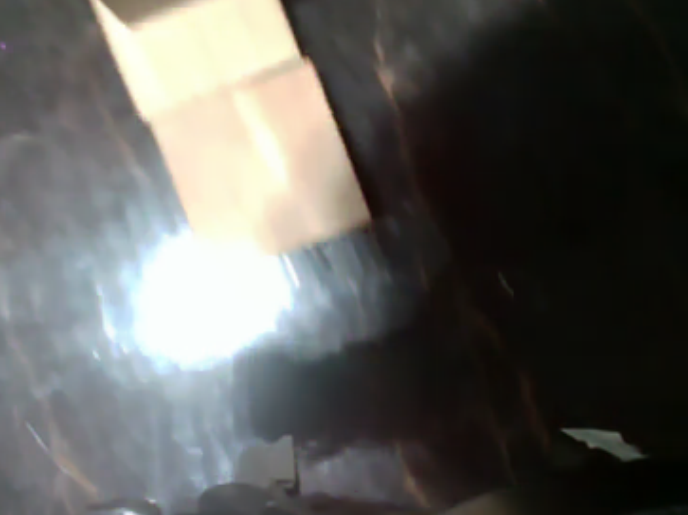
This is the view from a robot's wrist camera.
Would you say point [211, 50] is behind point [501, 324], depth-wise, from the camera's view?
no
